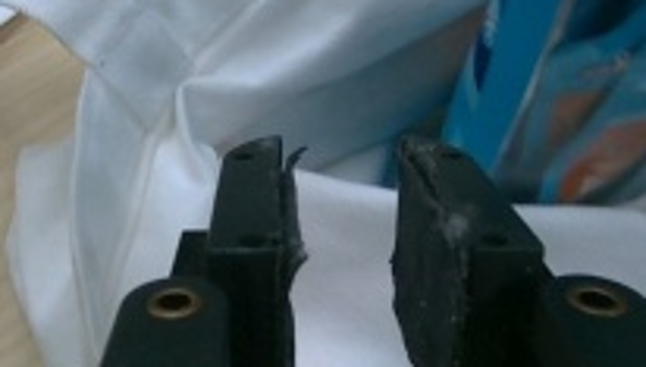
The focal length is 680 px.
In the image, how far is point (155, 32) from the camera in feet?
0.672

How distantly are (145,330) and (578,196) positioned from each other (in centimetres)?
15.5

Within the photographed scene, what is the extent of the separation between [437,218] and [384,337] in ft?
0.389

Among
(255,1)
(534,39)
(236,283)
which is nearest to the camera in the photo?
(236,283)

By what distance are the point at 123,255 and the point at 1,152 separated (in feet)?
0.252

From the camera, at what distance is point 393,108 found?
0.770 feet

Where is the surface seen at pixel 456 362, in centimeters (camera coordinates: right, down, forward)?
(1.5, 2.1, 8.1)

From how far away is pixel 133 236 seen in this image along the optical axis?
199mm

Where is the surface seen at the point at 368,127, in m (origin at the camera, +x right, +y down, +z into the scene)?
(0.015, -0.020, 0.237)

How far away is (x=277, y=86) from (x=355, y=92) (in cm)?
2.9

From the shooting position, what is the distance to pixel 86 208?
19.0 cm

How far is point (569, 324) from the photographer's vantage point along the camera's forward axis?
7.0cm

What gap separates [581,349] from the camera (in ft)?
0.217

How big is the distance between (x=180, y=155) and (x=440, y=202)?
0.133 m

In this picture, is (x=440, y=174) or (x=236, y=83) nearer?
(x=440, y=174)

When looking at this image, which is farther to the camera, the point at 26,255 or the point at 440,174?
the point at 26,255

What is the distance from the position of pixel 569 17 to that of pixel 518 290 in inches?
3.62

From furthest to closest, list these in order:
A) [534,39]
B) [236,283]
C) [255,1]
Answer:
[255,1], [534,39], [236,283]

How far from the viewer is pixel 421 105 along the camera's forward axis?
0.238m

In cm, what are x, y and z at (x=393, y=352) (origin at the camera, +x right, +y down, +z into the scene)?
(2.0, 4.8, 19.8)

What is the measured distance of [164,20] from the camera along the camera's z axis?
206 mm

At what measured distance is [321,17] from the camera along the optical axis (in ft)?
0.682

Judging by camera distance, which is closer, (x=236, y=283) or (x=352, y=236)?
(x=236, y=283)
